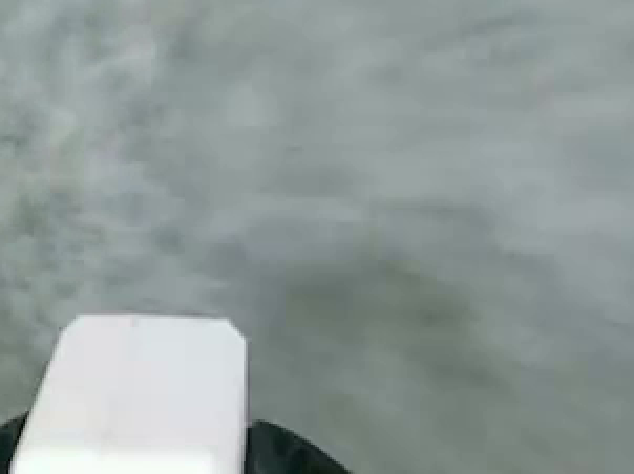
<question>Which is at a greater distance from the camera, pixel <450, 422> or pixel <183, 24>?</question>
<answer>pixel <450, 422></answer>
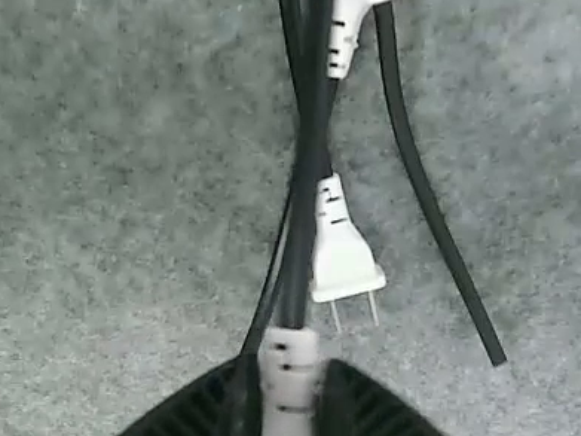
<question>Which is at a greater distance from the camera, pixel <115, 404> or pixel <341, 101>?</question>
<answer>pixel <115, 404></answer>
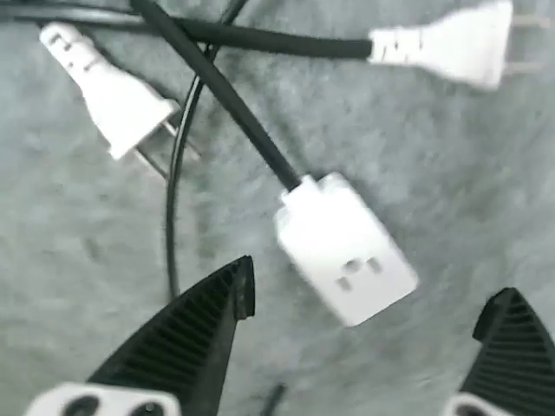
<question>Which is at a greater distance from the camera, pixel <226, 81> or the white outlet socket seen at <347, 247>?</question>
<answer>white outlet socket seen at <347, 247></answer>
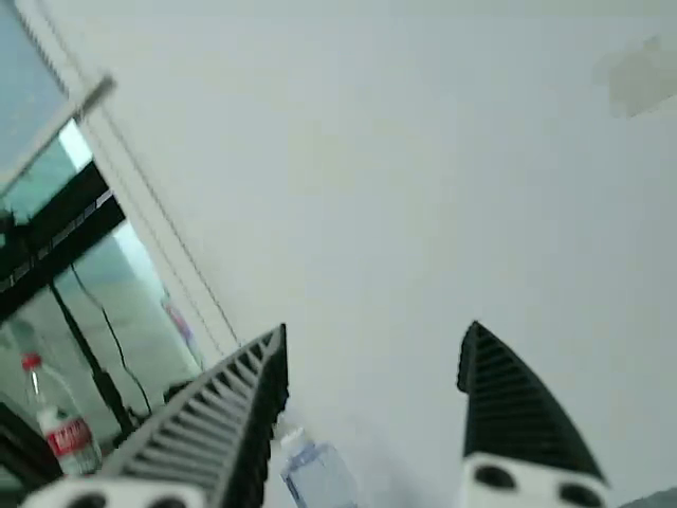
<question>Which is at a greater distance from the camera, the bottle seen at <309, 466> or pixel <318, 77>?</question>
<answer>pixel <318, 77></answer>
